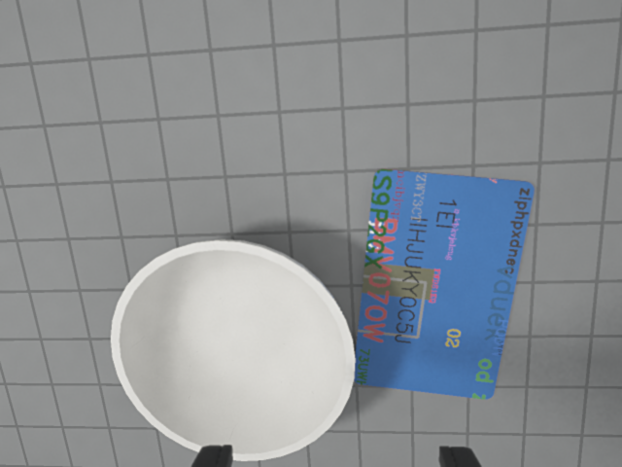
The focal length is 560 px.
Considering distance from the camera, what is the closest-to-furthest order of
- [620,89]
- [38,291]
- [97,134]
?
[620,89]
[97,134]
[38,291]

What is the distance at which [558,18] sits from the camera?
0.17 meters

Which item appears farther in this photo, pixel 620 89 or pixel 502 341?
pixel 502 341

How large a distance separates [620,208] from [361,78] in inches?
3.83

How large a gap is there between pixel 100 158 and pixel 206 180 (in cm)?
4.0

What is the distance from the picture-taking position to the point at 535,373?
0.21 m

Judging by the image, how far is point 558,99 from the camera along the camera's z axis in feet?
0.59

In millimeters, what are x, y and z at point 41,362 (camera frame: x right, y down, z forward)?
(-113, 54, 235)

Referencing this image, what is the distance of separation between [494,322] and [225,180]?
110 mm

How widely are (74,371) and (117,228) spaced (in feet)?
0.23

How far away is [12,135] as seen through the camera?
0.20 m

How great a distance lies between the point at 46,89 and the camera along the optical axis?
0.20 metres

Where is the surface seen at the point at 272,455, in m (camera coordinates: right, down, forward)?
(-0.014, 0.079, 0.200)

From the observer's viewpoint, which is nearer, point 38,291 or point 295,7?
point 295,7

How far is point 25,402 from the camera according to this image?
0.24 meters

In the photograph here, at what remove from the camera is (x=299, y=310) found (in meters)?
0.21

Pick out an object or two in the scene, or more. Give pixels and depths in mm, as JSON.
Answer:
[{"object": "card", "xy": [439, 280], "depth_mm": 202}, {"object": "bowl", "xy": [233, 349], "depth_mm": 217}]

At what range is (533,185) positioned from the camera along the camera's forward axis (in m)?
0.19
